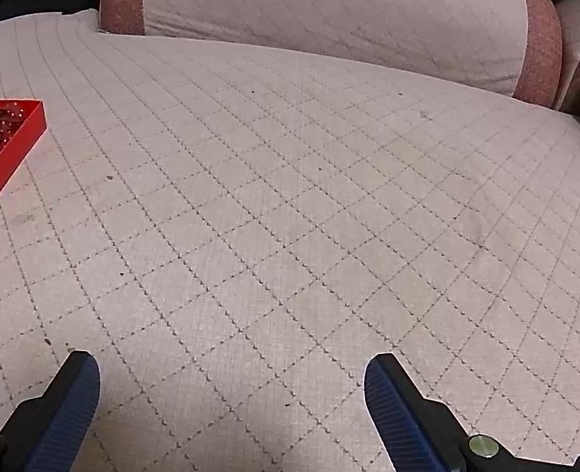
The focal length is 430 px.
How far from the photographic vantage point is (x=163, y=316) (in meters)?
0.236

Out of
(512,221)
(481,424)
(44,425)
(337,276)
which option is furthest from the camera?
(512,221)

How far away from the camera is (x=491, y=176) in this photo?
0.405 meters

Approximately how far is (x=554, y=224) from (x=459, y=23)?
1.210 feet

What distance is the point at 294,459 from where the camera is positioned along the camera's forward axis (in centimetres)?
18.8

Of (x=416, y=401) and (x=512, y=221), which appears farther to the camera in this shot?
(x=512, y=221)

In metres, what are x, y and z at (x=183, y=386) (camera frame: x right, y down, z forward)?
(-0.054, 0.078, 0.207)

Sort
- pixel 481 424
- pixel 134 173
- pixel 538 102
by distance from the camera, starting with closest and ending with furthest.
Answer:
pixel 481 424 → pixel 134 173 → pixel 538 102

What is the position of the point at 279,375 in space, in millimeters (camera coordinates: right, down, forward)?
(-4, 75, 223)

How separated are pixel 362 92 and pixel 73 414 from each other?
1.592 ft

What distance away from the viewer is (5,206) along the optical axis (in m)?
0.276

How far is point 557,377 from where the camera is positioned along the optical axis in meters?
0.241

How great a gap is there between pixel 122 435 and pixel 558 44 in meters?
0.811

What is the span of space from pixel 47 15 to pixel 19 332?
631 mm

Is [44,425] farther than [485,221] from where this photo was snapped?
No

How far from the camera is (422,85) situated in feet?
1.811

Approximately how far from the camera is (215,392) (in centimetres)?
20.8

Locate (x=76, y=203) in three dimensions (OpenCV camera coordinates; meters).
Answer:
(-0.159, -0.025, 0.291)

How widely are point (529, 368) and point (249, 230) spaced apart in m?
0.220

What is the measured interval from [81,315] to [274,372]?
0.116 metres

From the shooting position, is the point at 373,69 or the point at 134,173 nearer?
the point at 134,173

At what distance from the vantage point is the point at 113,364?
207 millimetres

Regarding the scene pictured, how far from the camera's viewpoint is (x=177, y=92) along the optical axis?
0.430 m
